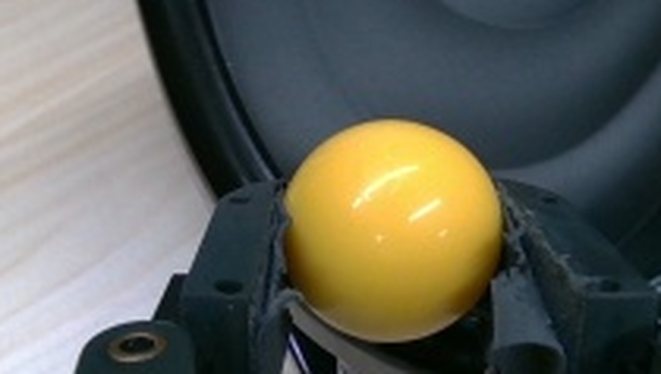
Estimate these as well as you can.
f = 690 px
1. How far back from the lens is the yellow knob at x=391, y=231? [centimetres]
9.1
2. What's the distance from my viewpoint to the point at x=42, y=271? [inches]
9.5
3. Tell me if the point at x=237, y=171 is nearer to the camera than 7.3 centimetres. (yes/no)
No.
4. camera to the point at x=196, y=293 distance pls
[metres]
0.074
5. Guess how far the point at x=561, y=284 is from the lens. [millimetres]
80
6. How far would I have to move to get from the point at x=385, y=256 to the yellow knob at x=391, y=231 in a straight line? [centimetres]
0.3
